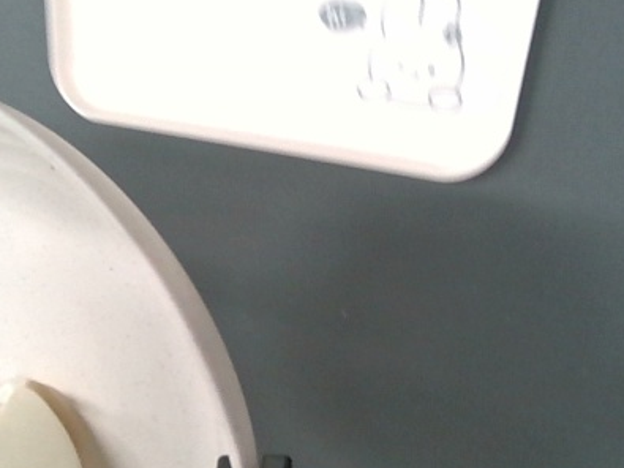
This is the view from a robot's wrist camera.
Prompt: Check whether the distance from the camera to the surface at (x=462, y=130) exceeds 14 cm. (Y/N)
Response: Y.

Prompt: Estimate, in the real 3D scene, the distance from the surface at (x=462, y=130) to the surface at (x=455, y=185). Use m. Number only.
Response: 0.032

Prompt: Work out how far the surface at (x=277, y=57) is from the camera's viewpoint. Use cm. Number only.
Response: 37.7

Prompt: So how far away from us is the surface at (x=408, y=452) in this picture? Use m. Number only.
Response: 0.418

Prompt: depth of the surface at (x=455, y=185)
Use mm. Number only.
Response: 362

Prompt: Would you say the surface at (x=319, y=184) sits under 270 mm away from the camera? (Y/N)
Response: N.

